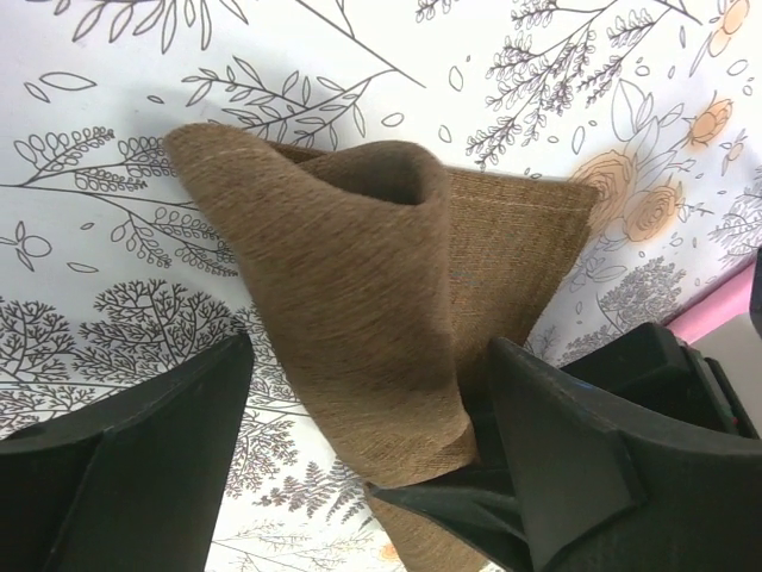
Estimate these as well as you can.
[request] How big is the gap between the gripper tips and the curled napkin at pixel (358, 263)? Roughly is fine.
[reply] It measures 50 mm.
